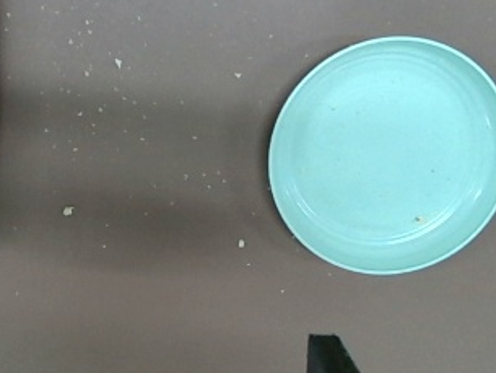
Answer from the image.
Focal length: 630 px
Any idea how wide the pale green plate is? 20.0 centimetres
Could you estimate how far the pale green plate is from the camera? 52.1 centimetres
